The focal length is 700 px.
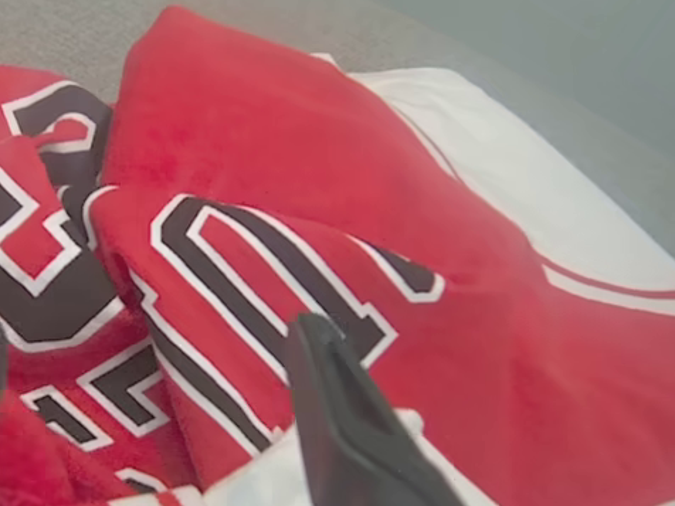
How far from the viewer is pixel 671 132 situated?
619 mm

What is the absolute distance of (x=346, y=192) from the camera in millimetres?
177

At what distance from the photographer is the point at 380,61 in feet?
1.083

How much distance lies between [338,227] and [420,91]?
0.449 feet

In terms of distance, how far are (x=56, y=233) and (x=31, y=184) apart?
14 mm

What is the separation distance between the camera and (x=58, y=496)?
124 millimetres

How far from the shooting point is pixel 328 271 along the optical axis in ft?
0.509

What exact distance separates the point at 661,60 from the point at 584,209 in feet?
1.199

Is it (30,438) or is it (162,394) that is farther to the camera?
(162,394)

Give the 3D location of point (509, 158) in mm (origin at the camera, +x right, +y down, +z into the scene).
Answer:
(59, -34, 276)

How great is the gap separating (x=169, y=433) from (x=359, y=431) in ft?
0.286

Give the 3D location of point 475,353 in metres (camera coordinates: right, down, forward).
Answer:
(0.029, 0.022, 0.172)

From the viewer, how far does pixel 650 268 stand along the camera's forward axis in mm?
272

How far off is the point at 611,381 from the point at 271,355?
0.108m

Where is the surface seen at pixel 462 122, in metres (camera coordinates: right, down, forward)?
(0.044, -0.048, 0.278)

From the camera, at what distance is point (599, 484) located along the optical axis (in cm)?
19.4

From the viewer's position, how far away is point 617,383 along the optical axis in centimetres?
21.7

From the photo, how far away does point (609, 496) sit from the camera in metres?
0.194

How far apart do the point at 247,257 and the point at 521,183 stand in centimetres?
14.9

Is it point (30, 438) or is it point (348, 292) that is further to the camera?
point (348, 292)
